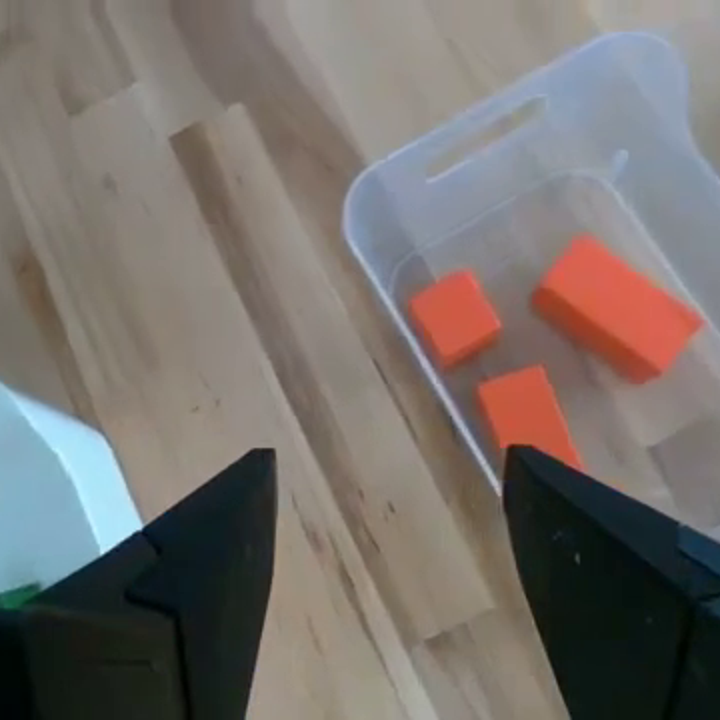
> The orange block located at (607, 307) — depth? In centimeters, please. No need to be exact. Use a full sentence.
The camera sees the orange block located at (607, 307) at a depth of 27 centimeters.
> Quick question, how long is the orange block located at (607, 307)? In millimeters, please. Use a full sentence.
End to end, the orange block located at (607, 307) spans about 60 millimeters.
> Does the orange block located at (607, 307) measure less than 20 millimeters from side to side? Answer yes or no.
No
